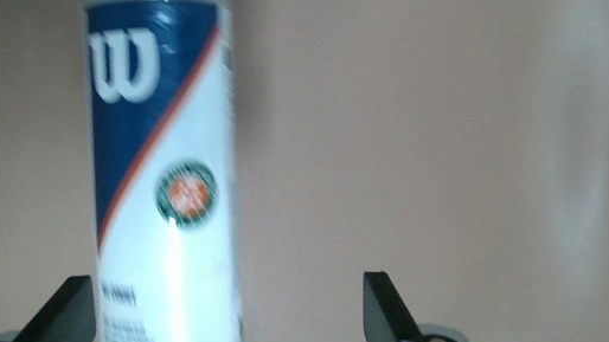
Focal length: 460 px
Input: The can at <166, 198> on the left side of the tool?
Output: yes
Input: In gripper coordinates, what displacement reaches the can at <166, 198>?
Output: 27 mm to the left, then 24 mm up, then 24 mm forward
